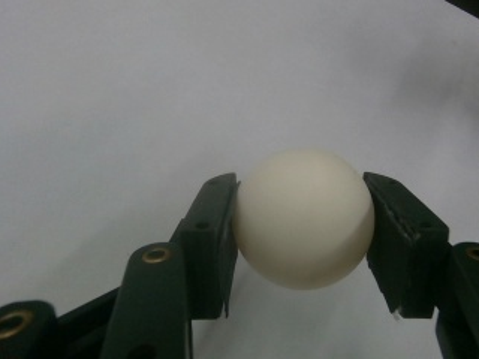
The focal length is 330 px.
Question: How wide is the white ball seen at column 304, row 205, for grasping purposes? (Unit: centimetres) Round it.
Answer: 3 centimetres

